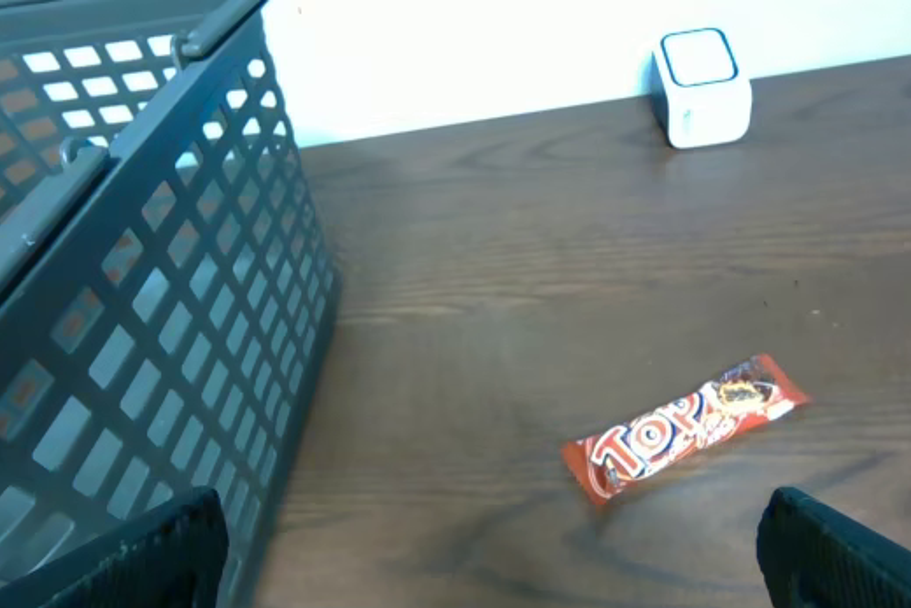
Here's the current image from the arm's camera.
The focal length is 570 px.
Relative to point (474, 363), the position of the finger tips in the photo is lower.
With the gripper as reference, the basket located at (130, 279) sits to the left.
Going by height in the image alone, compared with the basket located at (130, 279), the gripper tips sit lower.
